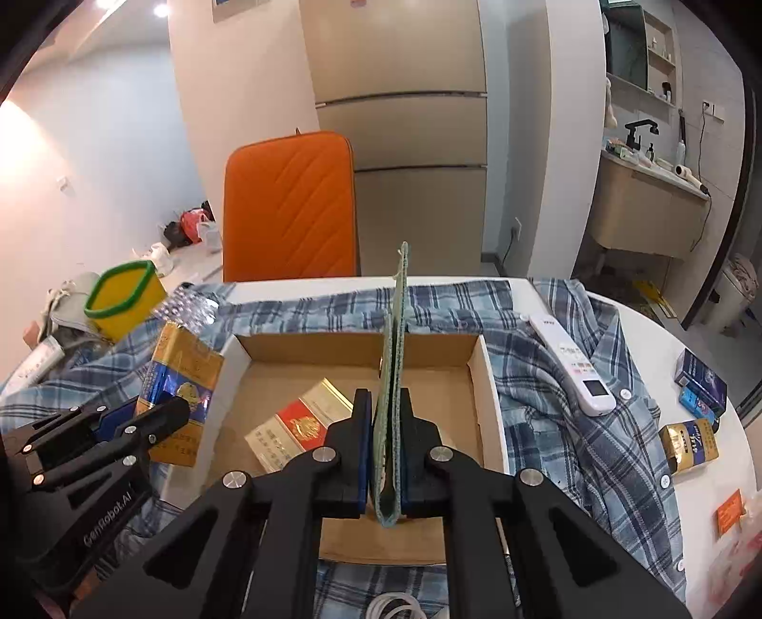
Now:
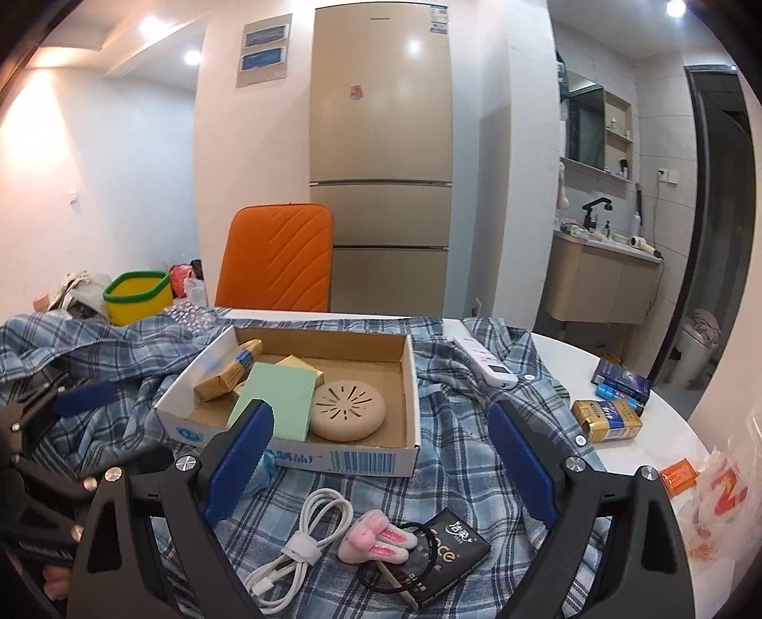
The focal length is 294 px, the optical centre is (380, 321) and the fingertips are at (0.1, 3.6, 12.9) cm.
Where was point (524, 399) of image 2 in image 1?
[624, 441]
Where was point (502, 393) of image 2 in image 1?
[602, 431]
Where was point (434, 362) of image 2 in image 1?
[511, 365]
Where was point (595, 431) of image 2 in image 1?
[680, 471]
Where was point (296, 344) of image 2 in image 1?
[327, 350]
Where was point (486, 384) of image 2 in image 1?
[583, 415]
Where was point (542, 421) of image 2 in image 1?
[640, 478]
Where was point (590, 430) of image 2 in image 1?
[676, 468]
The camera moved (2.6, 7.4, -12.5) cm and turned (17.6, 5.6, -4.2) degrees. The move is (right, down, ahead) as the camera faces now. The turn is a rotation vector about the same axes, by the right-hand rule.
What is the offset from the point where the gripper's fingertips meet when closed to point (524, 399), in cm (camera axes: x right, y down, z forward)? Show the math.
Same point in image 1: (624, 441)
Lens distortion: too large to triangulate
Depth ≈ 27.1 cm
Right of the camera ≈ 14.9 cm
Down from the camera ≈ 8.2 cm
From the fingertips = (right, down, depth) - fingertips = (14.9, 8.2, 27.1) - (0.1, 3.6, 12.9) = (14.8, 4.6, 14.2) cm
Between the fingers? no
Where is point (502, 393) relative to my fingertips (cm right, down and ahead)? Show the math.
Same point in image 1: (602, 431)
Lens distortion: too large to triangulate
Depth ≈ 27.3 cm
Right of the camera ≈ 12.4 cm
Down from the camera ≈ 7.3 cm
From the fingertips = (right, down, depth) - fingertips = (12.4, 7.3, 27.3) - (0.1, 3.6, 12.9) = (12.3, 3.7, 14.4) cm
Between the fingers? no
